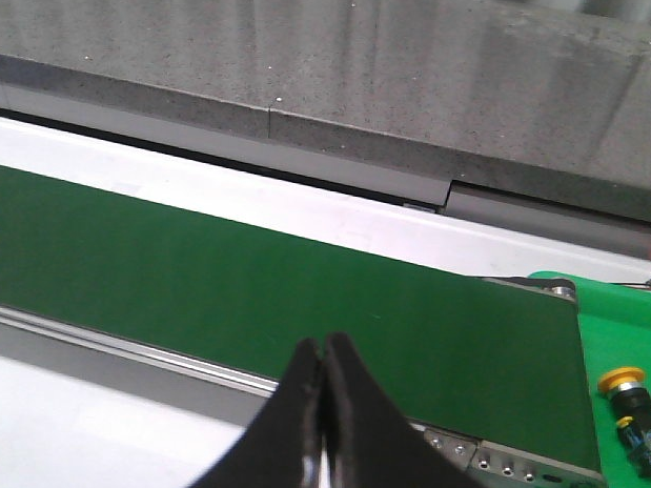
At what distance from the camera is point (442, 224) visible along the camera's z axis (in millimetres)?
562

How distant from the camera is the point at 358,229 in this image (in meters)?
0.55

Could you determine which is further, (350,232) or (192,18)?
(192,18)

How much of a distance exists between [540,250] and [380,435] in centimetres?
51.4

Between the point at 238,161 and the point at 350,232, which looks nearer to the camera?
the point at 350,232

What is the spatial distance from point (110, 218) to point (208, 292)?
12.1 cm

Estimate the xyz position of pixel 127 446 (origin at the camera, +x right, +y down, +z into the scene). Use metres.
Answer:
(-0.138, 0.141, 0.364)

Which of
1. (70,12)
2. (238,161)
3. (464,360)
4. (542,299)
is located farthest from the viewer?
(70,12)

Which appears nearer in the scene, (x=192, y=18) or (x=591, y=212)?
(x=591, y=212)

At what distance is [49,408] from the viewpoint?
380 mm

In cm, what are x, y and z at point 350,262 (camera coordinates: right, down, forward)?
(2.1, 1.5, 42.1)

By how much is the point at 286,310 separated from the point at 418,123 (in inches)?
10.73

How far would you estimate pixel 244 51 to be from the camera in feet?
2.13

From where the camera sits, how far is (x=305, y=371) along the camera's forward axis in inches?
3.76

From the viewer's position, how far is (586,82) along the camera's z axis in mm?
658

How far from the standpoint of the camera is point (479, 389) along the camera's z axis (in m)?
0.34

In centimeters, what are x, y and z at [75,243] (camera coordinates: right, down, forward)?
(-19.9, 0.0, 41.3)

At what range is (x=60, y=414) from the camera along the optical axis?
14.86 inches

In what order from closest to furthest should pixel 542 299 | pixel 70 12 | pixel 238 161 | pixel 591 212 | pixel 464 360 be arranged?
pixel 464 360 < pixel 542 299 < pixel 591 212 < pixel 238 161 < pixel 70 12

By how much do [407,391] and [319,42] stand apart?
508 mm

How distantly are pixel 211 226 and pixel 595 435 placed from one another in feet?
1.05

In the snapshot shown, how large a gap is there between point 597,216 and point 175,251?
42.4 centimetres

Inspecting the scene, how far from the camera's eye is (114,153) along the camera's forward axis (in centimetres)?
62.3
